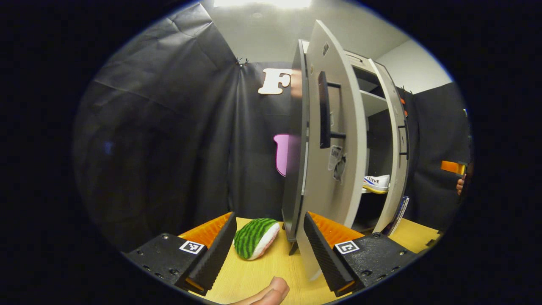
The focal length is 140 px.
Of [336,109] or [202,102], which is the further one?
[202,102]

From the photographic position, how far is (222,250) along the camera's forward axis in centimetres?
7.8

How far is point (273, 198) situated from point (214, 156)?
19.47 inches

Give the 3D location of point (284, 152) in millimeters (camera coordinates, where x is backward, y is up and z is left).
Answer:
(-830, 13, -82)

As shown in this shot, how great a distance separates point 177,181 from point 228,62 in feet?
3.274

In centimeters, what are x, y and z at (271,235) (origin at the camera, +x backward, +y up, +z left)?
(-40.8, -33.3, -0.2)

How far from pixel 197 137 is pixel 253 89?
0.622 m

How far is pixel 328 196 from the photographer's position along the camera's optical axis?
0.205 metres

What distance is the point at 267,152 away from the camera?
0.886 meters

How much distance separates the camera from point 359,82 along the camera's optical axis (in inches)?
21.38

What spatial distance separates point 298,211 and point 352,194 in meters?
0.289

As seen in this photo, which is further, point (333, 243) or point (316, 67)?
point (316, 67)

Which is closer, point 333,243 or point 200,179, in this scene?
point 333,243

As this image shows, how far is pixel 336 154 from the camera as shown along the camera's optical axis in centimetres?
19.5

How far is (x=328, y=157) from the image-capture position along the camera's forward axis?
228mm

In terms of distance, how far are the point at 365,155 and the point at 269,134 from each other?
78.5 centimetres

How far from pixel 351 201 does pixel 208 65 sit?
3.049 feet

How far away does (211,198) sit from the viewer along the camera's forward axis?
67.8 centimetres

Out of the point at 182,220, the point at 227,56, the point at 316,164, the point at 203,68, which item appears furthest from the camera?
the point at 227,56

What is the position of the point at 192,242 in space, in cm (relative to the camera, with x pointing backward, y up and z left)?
(-6.3, -7.0, 5.5)

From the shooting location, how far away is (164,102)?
0.356 metres

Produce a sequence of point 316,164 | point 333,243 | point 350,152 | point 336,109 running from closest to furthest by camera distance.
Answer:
point 333,243 < point 350,152 < point 336,109 < point 316,164

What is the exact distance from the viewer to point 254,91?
0.924m
